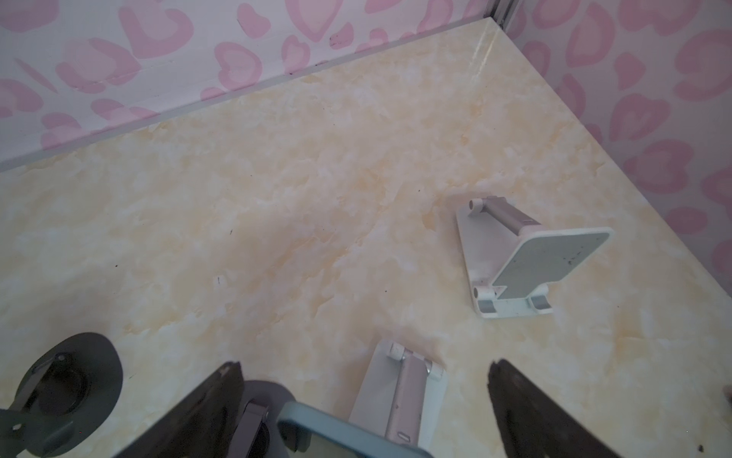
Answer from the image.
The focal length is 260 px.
Figure out whether the white folding stand at (519, 256) lies left or right of the hand.
Options: right | left
=> right
In the approach direction, what's the distance between the fingertips and the white folding stand at (519, 256)?
Options: 62 millimeters | 135 millimeters | 199 millimeters | 92 millimeters
=> 92 millimeters
